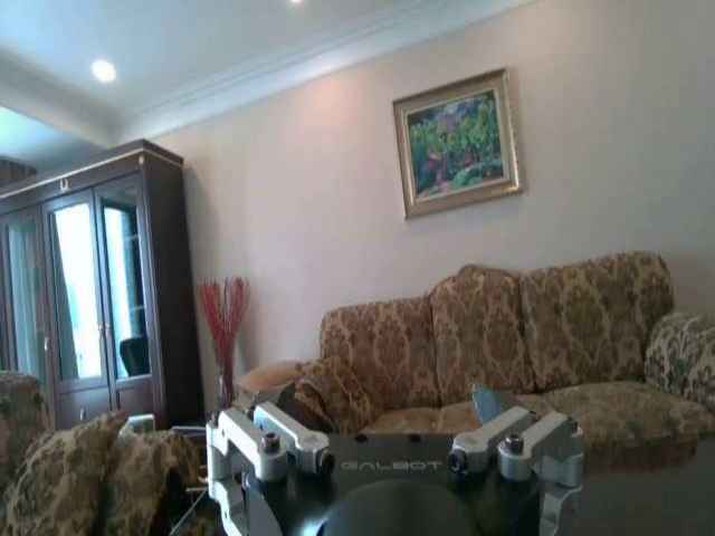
deeper object, the spot at 97,125 vs the spot at 593,295: The spot at 97,125.
the spot at 547,158 compared to the spot at 323,158, nearer: The spot at 547,158.
the spot at 398,155 z distance from camera: 2.55 m.
the spot at 513,316 → the spot at 97,125 length: 3.44 m.
the spot at 513,316 depth (from camera): 2.05 m.
the spot at 609,101 camera depth: 2.22 m.
